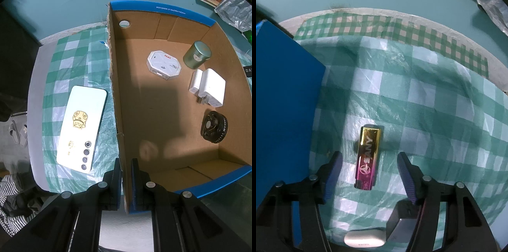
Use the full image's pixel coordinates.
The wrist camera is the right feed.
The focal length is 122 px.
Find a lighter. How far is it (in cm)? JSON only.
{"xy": [368, 157], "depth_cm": 13.1}
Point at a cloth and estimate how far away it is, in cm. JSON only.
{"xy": [432, 114], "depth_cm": 13.2}
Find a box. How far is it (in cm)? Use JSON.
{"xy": [275, 118], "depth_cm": 8.0}
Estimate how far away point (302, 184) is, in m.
0.069
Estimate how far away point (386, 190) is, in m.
0.143
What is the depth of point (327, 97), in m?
0.145
